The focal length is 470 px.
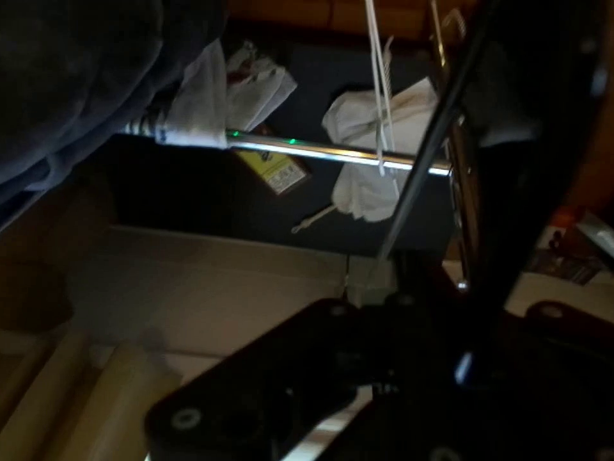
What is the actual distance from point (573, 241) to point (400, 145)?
1.017 metres

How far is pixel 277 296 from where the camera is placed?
5.296 feet

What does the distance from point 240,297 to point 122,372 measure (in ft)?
1.735

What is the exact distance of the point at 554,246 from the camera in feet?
5.541

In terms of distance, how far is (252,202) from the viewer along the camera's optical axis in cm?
120.7

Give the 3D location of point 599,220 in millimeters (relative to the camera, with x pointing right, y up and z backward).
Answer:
(1008, 34, -1576)

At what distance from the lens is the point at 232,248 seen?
1787 millimetres

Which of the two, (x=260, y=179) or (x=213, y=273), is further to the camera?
(x=213, y=273)

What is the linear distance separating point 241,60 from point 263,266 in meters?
0.959

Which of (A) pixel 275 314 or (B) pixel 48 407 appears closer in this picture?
(B) pixel 48 407

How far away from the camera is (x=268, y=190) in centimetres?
117.7

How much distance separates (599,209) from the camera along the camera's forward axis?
165.6 cm

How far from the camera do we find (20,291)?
45.27 inches

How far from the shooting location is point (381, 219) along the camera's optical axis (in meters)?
1.106

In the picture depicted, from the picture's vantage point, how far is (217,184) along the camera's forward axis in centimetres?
118.6

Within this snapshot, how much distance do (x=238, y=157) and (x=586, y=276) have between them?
1.407 m

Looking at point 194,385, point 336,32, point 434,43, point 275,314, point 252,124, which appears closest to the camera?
point 194,385

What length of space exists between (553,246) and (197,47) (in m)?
1.510

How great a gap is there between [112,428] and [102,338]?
0.441 m

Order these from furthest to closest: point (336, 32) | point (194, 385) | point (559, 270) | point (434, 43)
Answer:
point (559, 270) > point (336, 32) > point (434, 43) > point (194, 385)

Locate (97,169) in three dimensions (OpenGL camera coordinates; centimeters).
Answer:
(-55.5, 16.1, -127.4)

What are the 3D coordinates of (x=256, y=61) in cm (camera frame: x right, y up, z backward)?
(-9.2, 30.8, -86.4)

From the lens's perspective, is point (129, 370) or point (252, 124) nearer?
point (252, 124)
